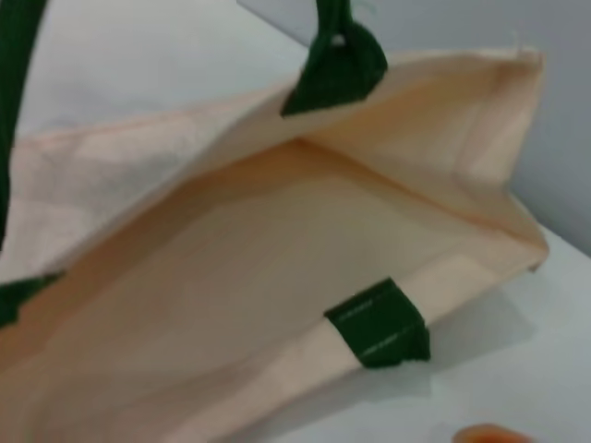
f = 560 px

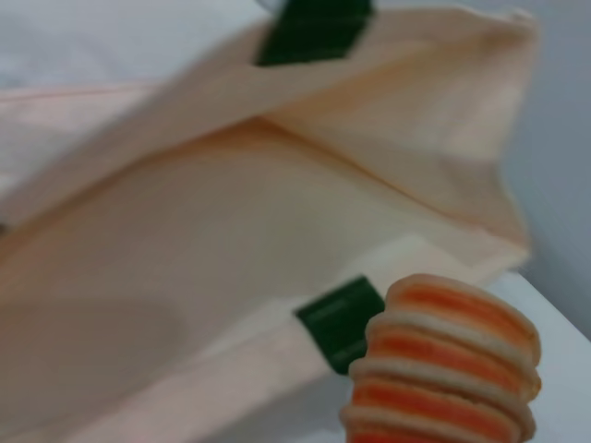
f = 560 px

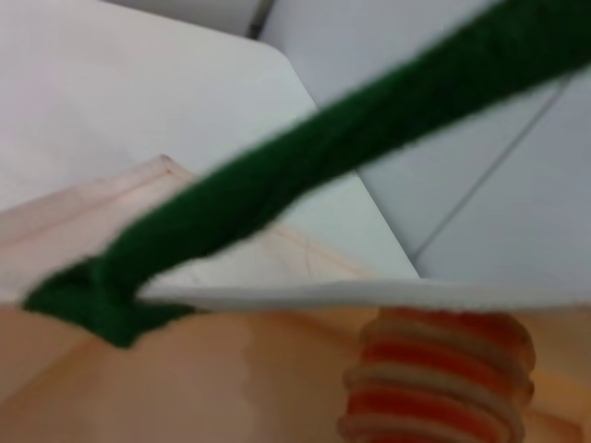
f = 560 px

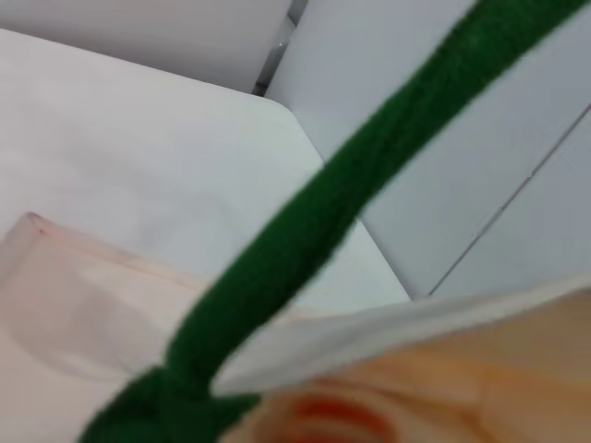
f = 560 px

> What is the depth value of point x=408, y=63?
52.8 centimetres
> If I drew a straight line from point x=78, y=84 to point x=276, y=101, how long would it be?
28.3 centimetres
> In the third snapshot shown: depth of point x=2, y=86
39.1 centimetres
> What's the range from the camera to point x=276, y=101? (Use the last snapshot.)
72.5 centimetres
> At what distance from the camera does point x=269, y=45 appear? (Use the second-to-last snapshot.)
65.7 centimetres
